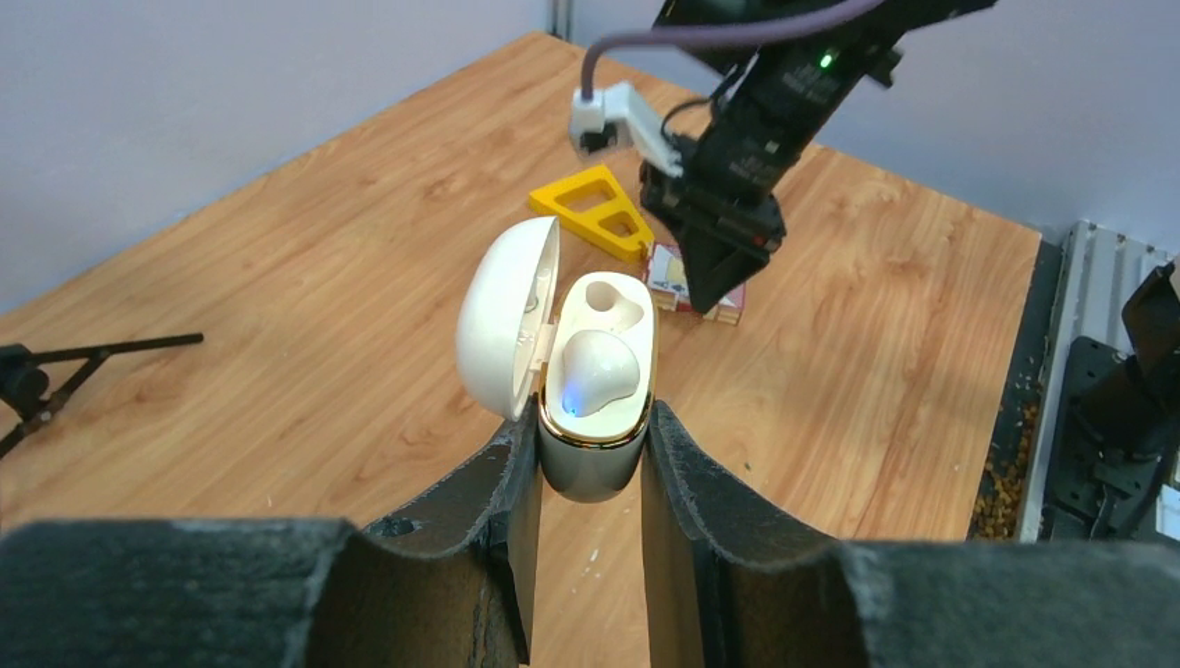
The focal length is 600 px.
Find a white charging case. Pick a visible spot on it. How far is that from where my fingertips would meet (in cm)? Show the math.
Where the fingertips would meet: pixel (595, 410), depth ≈ 14.9 cm
White charging case: pixel (509, 340), depth ≈ 10.5 cm
Ahead = object depth - fingertip depth = 10.5 - 14.9 = -4.4 cm
Right of the fingertips ≈ -1.4 cm
Down from the fingertips ≈ -1.7 cm
Distance = sqrt(ahead^2 + right^2 + down^2) = sqrt((-4.4)^2 + (-1.4)^2 + (-1.7)^2) = 4.9 cm
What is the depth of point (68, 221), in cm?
48.5
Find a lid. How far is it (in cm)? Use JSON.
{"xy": [509, 292], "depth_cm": 11.0}
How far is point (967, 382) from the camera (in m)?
0.518
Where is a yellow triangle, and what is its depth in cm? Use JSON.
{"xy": [608, 223], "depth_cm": 59.6}
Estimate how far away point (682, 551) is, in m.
0.074
